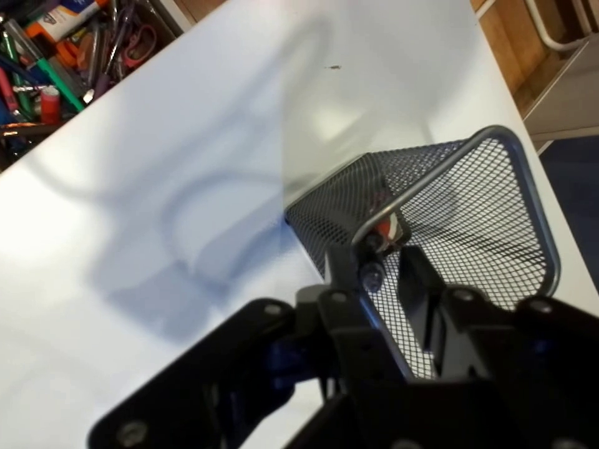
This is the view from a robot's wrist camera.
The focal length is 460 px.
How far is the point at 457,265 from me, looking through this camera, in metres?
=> 0.277 metres.
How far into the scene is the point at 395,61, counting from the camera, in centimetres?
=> 29.0 centimetres.
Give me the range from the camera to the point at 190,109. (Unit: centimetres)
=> 25.3 centimetres.
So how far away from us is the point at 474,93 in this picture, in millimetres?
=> 315 millimetres.
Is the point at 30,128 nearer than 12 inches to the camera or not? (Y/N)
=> N.
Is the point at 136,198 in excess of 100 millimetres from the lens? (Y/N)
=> Y.
